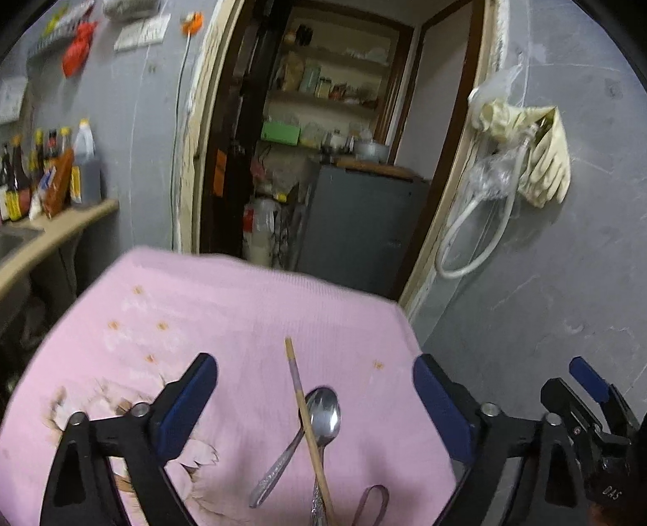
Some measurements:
Could you tell me how far apart the spot at pixel (205,296) and the spot at pixel (321,325) really are, in centimeters? Tell me briefly. About 16.0 centimeters apart.
Please compare the spot at pixel (205,296) and the spot at pixel (220,388) and say which is nearer to the camera. Answer in a sentence. The nearer one is the spot at pixel (220,388).
How far away does the spot at pixel (321,325) sit from the point where this was shot, in centimeters? Answer in a sentence. It's 33.4 centimeters away.
Does the camera see the spot at pixel (135,279) at a greater distance than the spot at pixel (422,146)? Yes or no? No.
what depth is the spot at pixel (331,418) at
(in centimeters) Answer in a sentence. The depth is 20.1 centimeters.
The spot at pixel (119,371) and the spot at pixel (220,388): distance, in centimeters? Tell me briefly. Looks like 11.4 centimeters.
